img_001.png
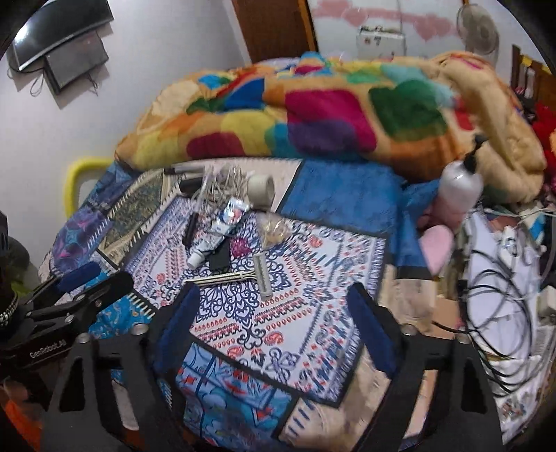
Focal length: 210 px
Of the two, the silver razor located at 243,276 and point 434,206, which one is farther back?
point 434,206

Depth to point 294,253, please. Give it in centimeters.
roughly 22.4 cm

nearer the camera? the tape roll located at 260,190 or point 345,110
the tape roll located at 260,190

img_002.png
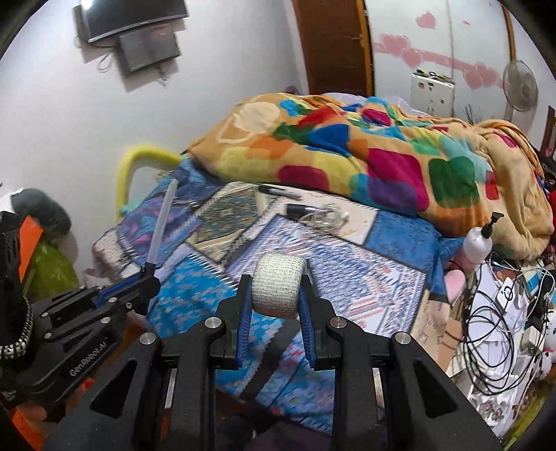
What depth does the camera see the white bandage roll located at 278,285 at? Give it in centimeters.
roughly 10.6 cm

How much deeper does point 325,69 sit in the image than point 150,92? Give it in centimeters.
roughly 110.8 cm

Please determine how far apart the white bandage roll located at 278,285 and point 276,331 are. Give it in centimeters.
roughly 22.7 cm

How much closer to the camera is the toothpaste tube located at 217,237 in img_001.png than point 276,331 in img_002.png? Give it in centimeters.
5.0 cm

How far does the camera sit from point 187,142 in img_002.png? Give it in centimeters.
roughly 135.9 cm

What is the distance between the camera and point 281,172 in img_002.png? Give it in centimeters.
roughly 55.2 cm

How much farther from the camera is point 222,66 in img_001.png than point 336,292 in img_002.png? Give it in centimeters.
148.7 cm

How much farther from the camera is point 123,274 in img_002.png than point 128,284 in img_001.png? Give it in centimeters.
25.9 cm

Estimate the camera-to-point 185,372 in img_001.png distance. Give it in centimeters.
roughly 17.0 cm

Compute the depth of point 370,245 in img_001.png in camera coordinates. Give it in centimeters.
roughly 20.6 cm

